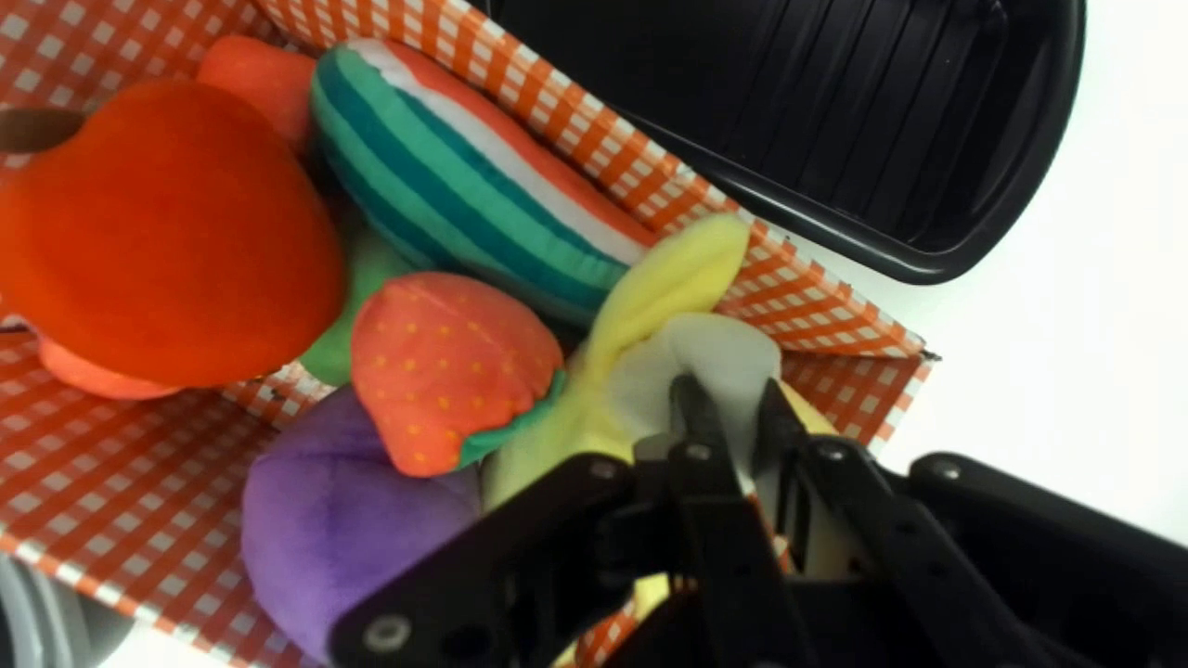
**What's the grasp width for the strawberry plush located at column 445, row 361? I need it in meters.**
0.050m

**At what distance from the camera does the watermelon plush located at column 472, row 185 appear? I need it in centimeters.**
18.1cm

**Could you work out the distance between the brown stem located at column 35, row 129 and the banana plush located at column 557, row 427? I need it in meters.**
0.140m

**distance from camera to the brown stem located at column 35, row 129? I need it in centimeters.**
15.6cm

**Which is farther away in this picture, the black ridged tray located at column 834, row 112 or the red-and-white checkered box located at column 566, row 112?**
The black ridged tray

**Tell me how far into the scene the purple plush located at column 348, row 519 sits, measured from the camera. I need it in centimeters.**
17.1cm

